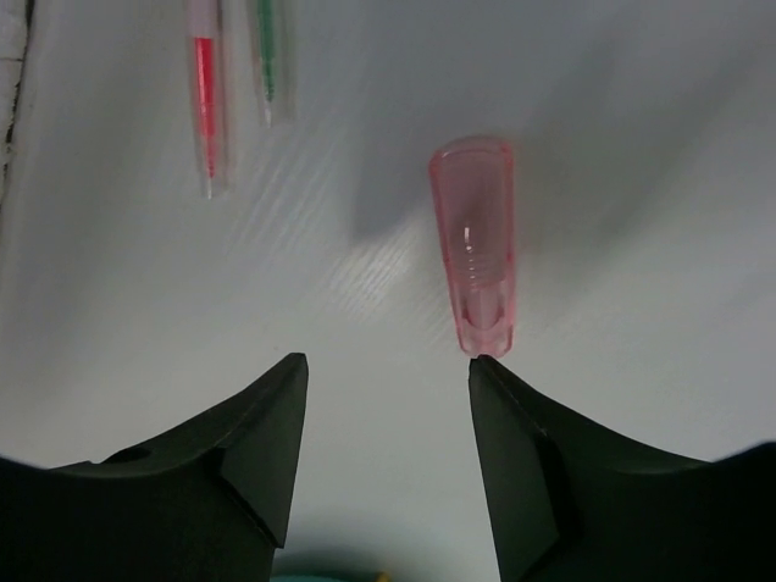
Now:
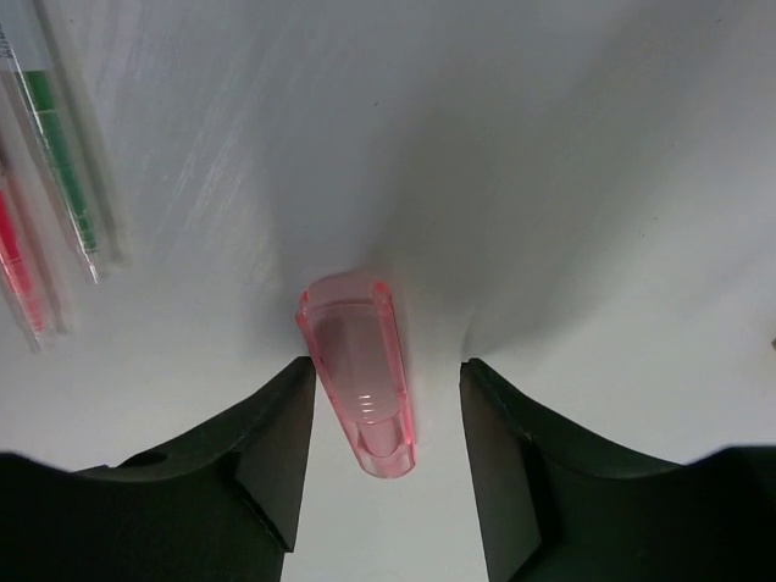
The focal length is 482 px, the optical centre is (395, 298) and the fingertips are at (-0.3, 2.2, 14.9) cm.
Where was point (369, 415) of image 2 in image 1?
[475, 281]
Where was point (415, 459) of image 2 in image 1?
[512, 341]
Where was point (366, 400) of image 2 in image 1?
[475, 265]
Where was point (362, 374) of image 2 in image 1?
[477, 235]
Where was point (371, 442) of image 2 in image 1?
[474, 310]
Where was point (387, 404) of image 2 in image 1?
[494, 272]
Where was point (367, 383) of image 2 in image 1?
[480, 245]
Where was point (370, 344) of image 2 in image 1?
[489, 202]
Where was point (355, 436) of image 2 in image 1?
[460, 301]
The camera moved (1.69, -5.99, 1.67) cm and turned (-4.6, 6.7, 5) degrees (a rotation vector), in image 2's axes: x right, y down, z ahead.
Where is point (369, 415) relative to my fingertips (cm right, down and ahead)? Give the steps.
Match in image 1: (475, 281)
Lens distortion: small
With the camera's turn undone = (475, 281) rotated by (4.6, -6.7, -5) degrees = (415, 238)
Disparity in y = 238 - 415 = -177 px
Pixels from centre = 238 - 298 = -60 px
Depth = (focal length * move down - pixels from centre * move ahead) / disparity = (482 * (-5.99) - (-60) * 1.67) / (-177) = (-2887.18 - (-100.2)) / (-177) = -2786.98 / (-177) = 15.7 cm
Right of the camera = (x - centre x) * depth / focal length = (369 - 395) * 15.7 / 482 = -0.8 cm
Down from the camera = (y - centre y) * depth / focal length = (415 - 298) * 15.7 / 482 = 3.8 cm
From the fingertips = (right, down, depth) - fingertips = (-0.8, 3.8, 15.7) - (-0.3, 2.2, 14.9) = (-0.5, 1.6, 0.8) cm
Between the fingers? maybe
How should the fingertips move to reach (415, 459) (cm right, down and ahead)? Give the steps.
Match in image 1: (512, 341)
Lens distortion: small
With the camera's turn undone = (512, 341) rotated by (4.6, -6.7, -5) degrees = (455, 294)
Disparity in y = 294 - 459 = -165 px
Pixels from centre = 294 - 298 = -4 px
Depth = (focal length * move down - pixels from centre * move ahead) / disparity = (482 * (-5.99) - (-4) * 1.67) / (-165) = (-2887.18 - (-6.68)) / (-165) = -2880.5 / (-165) = 17.5 cm
Right of the camera = (x - centre x) * depth / focal length = (415 - 395) * 17.5 / 482 = 0.7 cm
Down from the camera = (y - centre y) * depth / focal length = (459 - 298) * 17.5 / 482 = 5.8 cm
From the fingertips = (right, down, depth) - fingertips = (0.7, 5.8, 17.5) - (-0.3, 2.2, 14.9) = (1.0, 3.6, 2.6) cm
Between the fingers? no
